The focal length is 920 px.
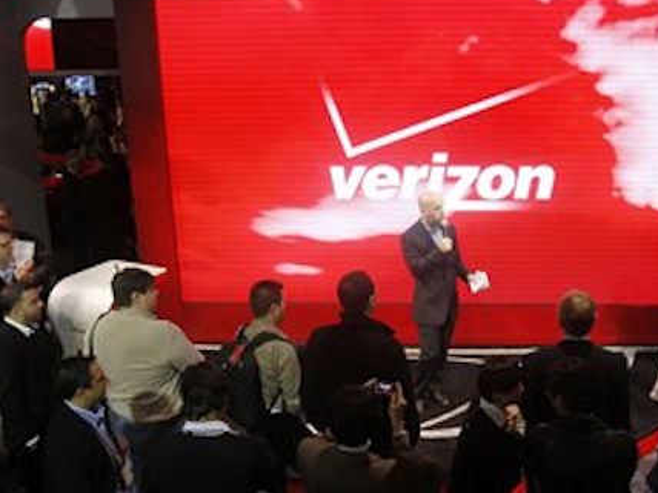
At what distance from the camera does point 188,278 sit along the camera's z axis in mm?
7440

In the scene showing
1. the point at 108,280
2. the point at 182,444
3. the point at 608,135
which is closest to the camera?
the point at 182,444

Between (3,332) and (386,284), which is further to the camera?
(386,284)

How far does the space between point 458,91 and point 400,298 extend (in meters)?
1.69

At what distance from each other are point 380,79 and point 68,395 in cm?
394

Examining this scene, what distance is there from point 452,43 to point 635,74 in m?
1.35

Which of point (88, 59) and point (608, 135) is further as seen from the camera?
point (88, 59)

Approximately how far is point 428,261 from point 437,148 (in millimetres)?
1281

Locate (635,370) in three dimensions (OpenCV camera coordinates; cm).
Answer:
(228, 93, 667)

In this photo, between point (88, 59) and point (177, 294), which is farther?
point (88, 59)

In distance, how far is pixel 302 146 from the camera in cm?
699

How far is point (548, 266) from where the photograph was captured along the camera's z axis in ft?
22.8

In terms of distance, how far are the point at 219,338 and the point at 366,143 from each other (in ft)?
6.59

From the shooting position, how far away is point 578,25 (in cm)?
641

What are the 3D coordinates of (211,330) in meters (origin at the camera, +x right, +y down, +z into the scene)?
(-0.93, 0.68, 7.51)

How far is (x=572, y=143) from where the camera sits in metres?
6.68

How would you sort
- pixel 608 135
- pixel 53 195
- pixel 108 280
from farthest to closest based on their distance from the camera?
pixel 53 195 → pixel 608 135 → pixel 108 280

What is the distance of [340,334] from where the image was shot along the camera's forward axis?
4.29 metres

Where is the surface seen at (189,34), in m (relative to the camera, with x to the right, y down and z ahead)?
(-1.02, -1.56, 6.83)

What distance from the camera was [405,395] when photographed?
4.26 meters

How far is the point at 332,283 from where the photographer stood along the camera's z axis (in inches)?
285

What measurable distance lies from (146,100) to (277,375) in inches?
139

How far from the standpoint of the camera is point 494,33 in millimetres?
6502
